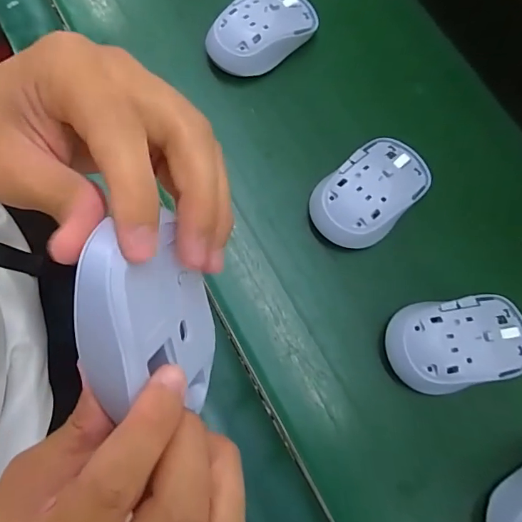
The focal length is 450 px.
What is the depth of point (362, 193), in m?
0.33
